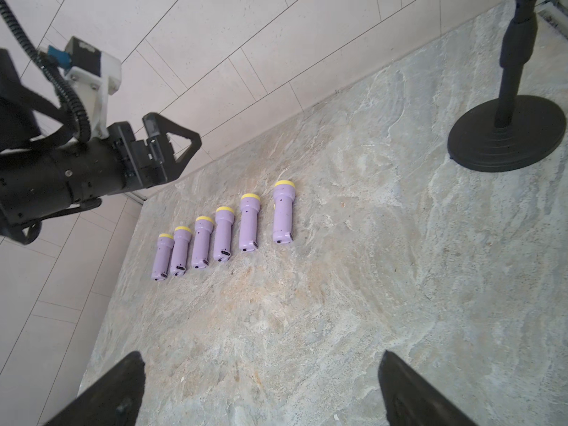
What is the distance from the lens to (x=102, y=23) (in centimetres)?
48.7

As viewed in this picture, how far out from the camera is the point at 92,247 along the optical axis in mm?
775

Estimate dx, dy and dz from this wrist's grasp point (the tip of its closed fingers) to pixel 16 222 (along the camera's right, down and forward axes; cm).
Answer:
(-22.4, -4.9, 9.2)

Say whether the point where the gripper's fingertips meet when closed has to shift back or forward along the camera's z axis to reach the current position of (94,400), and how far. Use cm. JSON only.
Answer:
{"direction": "back", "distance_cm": 3.1}

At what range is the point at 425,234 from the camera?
0.36 metres

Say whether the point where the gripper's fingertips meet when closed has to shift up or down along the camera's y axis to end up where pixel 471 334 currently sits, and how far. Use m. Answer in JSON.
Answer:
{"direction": "down", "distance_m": 0.074}

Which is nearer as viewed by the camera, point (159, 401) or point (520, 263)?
point (520, 263)

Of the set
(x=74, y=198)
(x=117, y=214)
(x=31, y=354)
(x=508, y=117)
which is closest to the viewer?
(x=74, y=198)

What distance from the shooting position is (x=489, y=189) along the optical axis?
1.165ft

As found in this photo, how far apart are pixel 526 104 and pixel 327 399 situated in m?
0.47

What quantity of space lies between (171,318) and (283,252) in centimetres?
31.6

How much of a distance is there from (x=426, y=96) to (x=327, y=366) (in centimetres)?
46.6

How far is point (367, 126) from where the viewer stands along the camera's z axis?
1.679ft

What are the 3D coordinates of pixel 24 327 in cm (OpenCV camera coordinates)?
(-71.6, 29.3, 56.6)

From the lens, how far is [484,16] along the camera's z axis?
19.76 inches

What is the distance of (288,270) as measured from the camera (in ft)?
1.45

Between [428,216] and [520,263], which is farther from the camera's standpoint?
[428,216]

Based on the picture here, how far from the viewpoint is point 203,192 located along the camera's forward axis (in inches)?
27.92

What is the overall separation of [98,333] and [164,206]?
420 mm

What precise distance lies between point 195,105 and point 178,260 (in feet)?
1.28

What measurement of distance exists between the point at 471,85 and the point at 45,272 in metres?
1.11

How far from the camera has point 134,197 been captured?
3.040ft

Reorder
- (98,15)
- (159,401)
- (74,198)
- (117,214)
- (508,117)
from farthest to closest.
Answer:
(117,214) > (98,15) > (159,401) > (508,117) > (74,198)

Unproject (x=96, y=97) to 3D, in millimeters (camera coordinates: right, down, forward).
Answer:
(-198, -113, 236)

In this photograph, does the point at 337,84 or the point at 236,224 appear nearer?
the point at 236,224

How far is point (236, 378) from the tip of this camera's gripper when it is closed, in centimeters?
37.2

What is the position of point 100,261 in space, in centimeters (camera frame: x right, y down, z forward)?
(-66.2, 16.5, 78.6)
